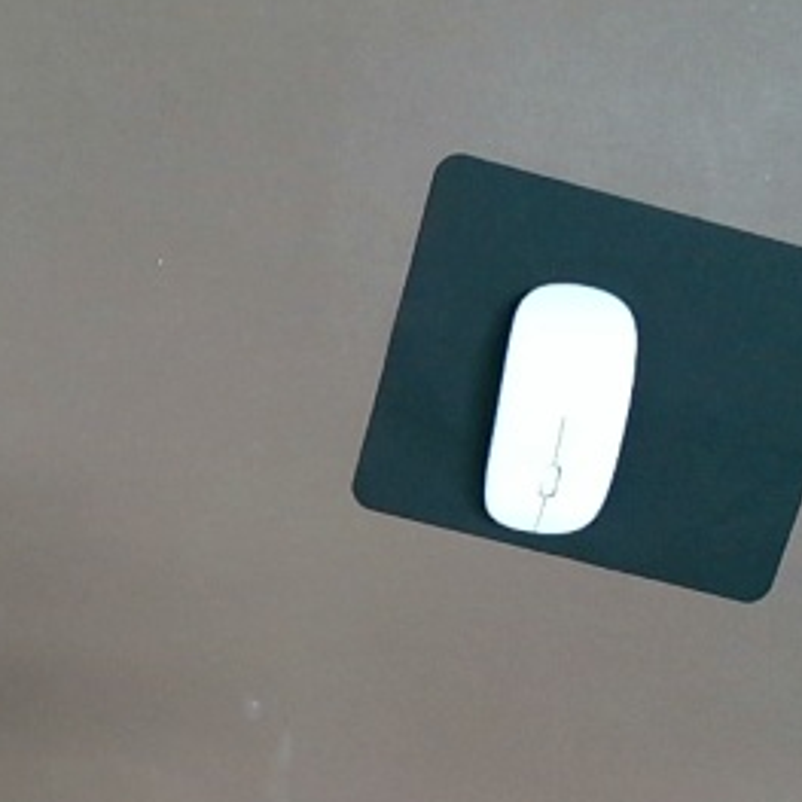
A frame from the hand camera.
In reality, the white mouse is 5.7 cm wide.
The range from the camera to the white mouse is 51.5 cm.
